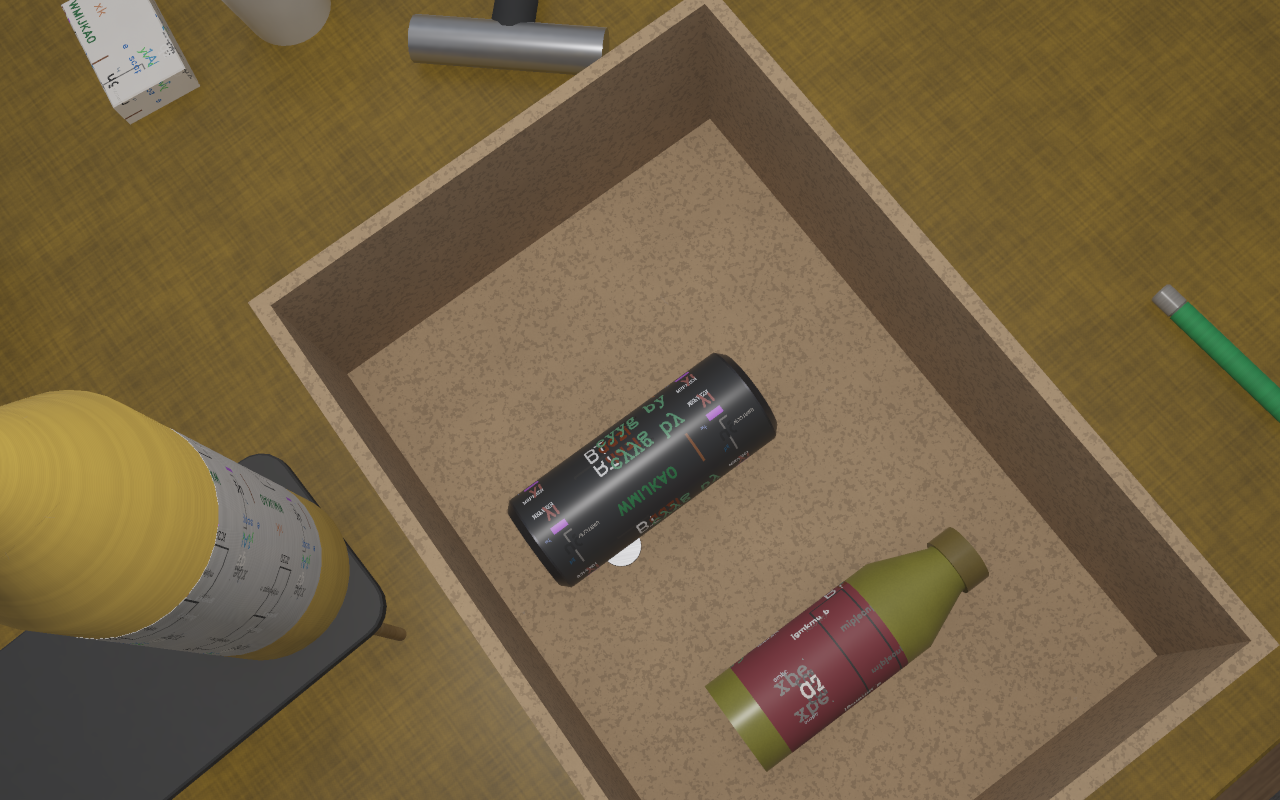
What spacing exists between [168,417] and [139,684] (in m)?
0.17

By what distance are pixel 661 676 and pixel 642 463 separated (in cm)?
11.2

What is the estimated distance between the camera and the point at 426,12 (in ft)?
2.43

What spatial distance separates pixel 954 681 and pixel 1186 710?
0.14 meters

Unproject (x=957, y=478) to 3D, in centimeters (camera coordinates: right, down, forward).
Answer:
(16.2, 4.0, 64.8)

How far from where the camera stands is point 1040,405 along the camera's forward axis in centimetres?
54.5

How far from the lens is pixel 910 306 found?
61.2 centimetres

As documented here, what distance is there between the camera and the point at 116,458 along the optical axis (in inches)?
14.91

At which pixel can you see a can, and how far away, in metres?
(643, 469), 0.608 metres

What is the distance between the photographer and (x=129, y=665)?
22.43 inches

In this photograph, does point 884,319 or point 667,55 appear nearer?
point 667,55

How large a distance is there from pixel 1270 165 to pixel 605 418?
1.251ft

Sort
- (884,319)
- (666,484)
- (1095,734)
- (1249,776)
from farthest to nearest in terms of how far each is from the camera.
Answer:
(1249,776), (884,319), (666,484), (1095,734)

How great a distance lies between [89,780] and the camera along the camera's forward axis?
0.56m

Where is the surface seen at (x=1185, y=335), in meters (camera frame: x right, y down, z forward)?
(0.284, -0.034, 0.661)

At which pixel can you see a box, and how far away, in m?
[131,54], 0.723 m

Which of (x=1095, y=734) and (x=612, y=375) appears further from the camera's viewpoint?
(x=612, y=375)

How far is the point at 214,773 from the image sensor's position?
25.29 inches

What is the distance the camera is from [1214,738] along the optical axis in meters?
0.61
